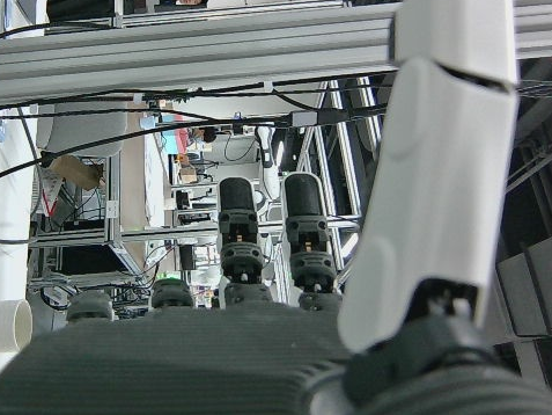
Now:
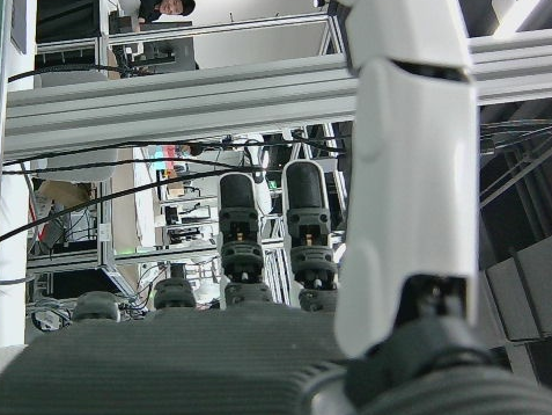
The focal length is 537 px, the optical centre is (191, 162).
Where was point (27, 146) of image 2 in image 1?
[17, 91]
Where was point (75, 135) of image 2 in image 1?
[66, 81]
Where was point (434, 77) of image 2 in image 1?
moved
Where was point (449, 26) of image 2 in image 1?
moved
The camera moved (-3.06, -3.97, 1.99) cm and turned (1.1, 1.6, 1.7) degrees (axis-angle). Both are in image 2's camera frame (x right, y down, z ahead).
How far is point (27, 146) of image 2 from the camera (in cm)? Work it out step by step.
Match in image 1: (17, 91)
Lens distortion: small
Without the rotation = (17, 91) rotated by (-1.1, -1.6, -1.7) degrees = (-1, 106)
Shift in y = 106 - 146 = -40 px
Pixels from centre = 106 - 162 = -56 px
Depth = (focal length * move down - pixels from centre * move ahead) / shift = (537 * (-3.97) - (-56) * 1.99) / (-40) = (-2131.89 - (-111.44)) / (-40) = -2020.45 / (-40) = 50.5 cm
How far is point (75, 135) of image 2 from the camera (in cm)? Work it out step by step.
Match in image 1: (66, 81)
Lens distortion: small
Without the rotation = (66, 81) rotated by (-1.1, -1.6, -1.7) degrees = (48, 95)
Shift in y = 95 - 135 = -40 px
Pixels from centre = 95 - 162 = -67 px
Depth = (focal length * move down - pixels from centre * move ahead) / shift = (537 * (-3.97) - (-67) * 1.99) / (-40) = (-2131.89 - (-133.33)) / (-40) = -1998.56 / (-40) = 50.0 cm
